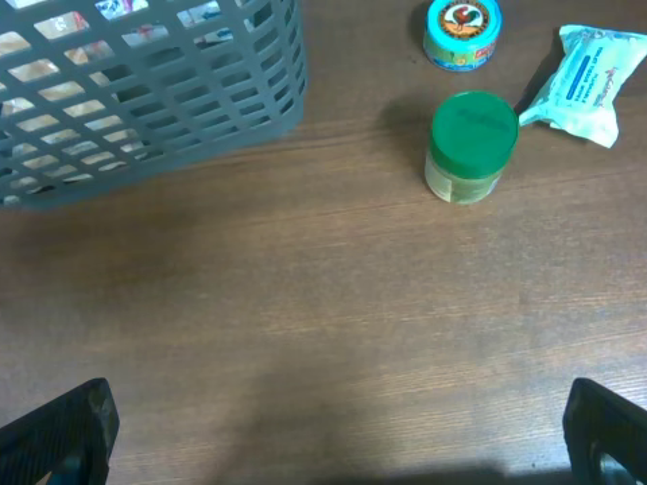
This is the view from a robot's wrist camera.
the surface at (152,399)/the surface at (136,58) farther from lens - The surface at (152,399)
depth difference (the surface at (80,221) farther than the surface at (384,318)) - 8 cm
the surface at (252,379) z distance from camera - 39 cm
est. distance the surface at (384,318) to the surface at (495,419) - 12 cm
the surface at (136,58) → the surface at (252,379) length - 27 cm
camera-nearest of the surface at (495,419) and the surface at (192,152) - The surface at (495,419)
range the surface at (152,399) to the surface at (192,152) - 24 cm
